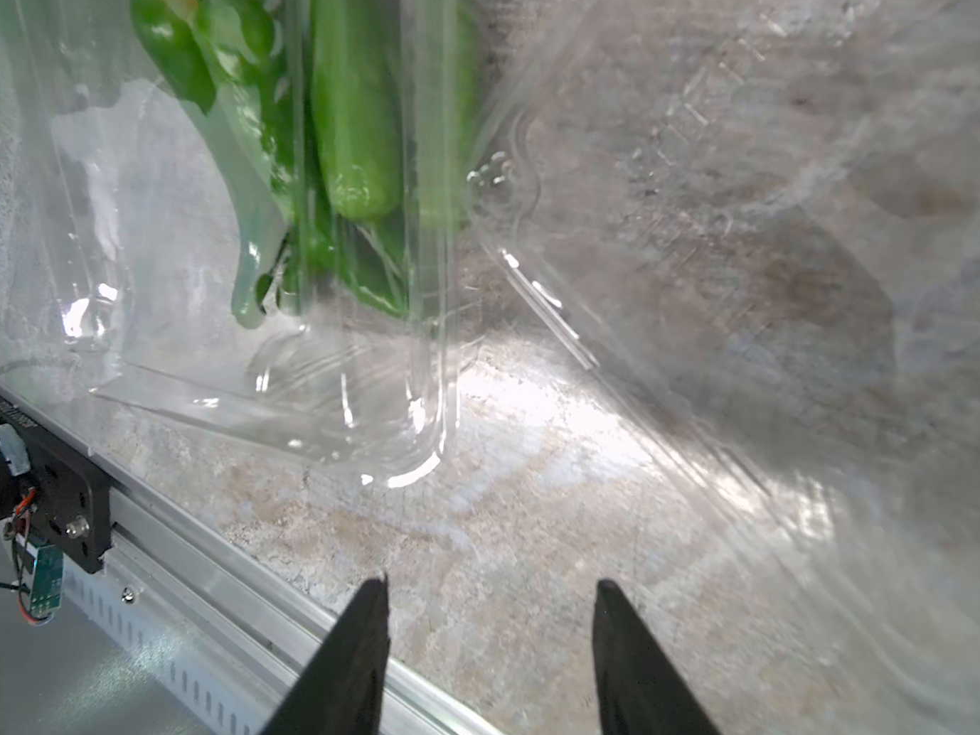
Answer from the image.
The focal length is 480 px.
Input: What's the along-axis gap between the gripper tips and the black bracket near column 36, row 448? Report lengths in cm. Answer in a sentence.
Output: The approach-axis offset between the TCP and the black bracket near column 36, row 448 is 18.0 centimetres.
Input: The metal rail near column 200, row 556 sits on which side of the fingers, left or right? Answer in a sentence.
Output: Horizontally, the metal rail near column 200, row 556 is offset from the gripper to the left.
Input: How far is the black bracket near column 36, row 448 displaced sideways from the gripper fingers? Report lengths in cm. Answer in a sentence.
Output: To line the gripper up with the black bracket near column 36, row 448, it needs to move 30.1 centimetres to the left.
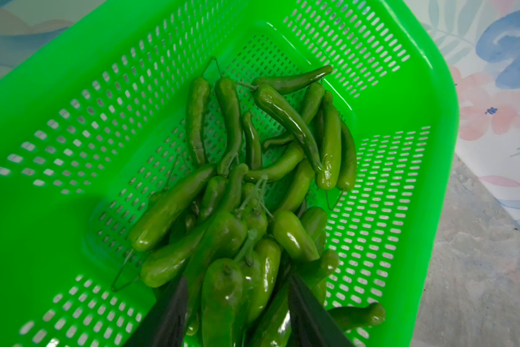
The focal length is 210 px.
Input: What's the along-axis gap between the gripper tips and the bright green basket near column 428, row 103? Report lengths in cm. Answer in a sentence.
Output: The approach-axis offset between the TCP and the bright green basket near column 428, row 103 is 16.2 centimetres.
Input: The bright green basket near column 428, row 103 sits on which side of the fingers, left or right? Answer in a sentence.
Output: Horizontally, the bright green basket near column 428, row 103 is offset from the gripper to the right.
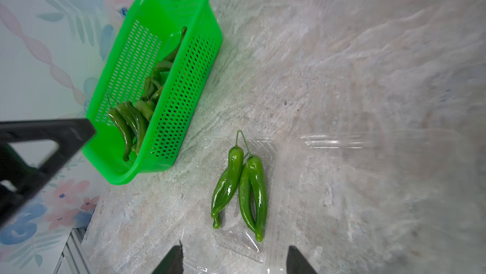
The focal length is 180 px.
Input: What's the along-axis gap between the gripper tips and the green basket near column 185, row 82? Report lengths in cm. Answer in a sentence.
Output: The approach-axis offset between the TCP and the green basket is 27.6 centimetres.
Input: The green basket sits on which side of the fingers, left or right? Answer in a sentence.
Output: Horizontally, the green basket is offset from the gripper to the left.
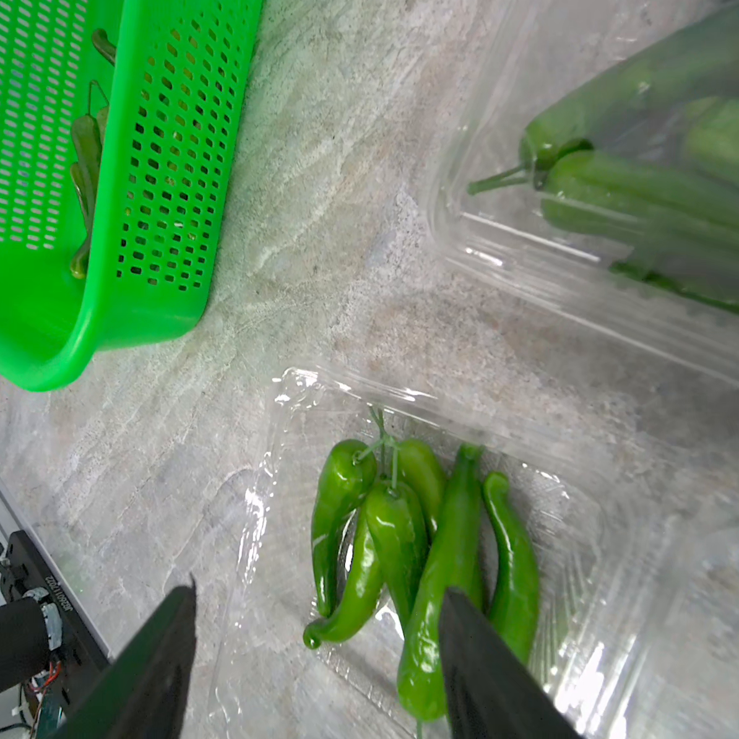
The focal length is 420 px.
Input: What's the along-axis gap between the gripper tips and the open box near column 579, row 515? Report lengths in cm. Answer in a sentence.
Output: The approach-axis offset between the TCP and the open box near column 579, row 515 is 6.3 centimetres.
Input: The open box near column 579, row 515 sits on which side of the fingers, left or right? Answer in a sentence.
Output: Horizontally, the open box near column 579, row 515 is offset from the gripper to the right.
